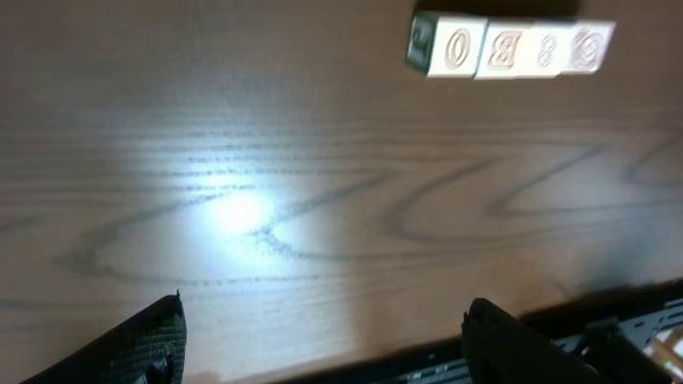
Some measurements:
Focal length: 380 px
(1) After rotating the image 360 degrees, does the bright glare appear to the left of the block at 444,50?
Solution: Yes.
(2) Suppose a light puff of air blows the bright glare slightly toward the camera's right. Do the bright glare and the block at 444,50 end up closer together or further apart?
Solution: Closer together.
